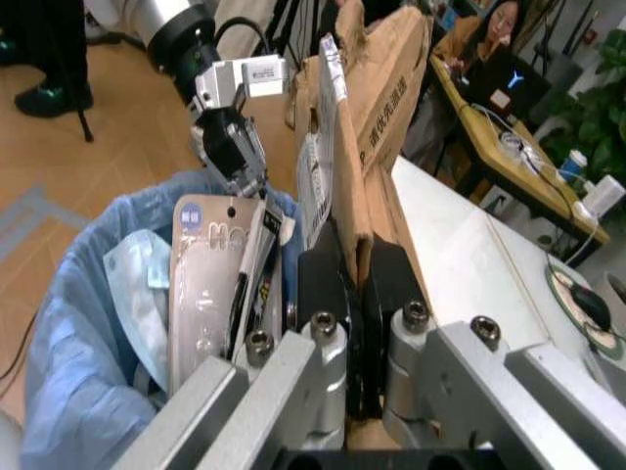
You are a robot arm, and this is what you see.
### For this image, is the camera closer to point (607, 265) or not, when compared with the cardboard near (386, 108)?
No

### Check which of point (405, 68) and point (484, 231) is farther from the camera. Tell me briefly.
I think point (484, 231).

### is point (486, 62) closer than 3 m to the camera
Yes

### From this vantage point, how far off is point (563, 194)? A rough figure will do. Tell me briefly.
The camera is 1.58 m from point (563, 194).

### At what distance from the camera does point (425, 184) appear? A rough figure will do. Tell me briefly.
The depth is 0.80 m.

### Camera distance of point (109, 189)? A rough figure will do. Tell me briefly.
I'd say 1.31 m.

